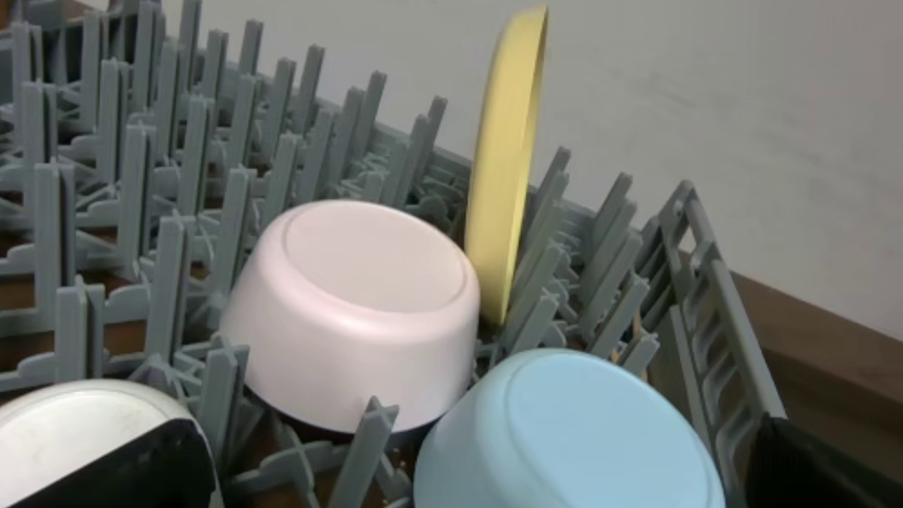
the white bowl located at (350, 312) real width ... 10.3 cm
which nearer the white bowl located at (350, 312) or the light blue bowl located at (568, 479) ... The light blue bowl
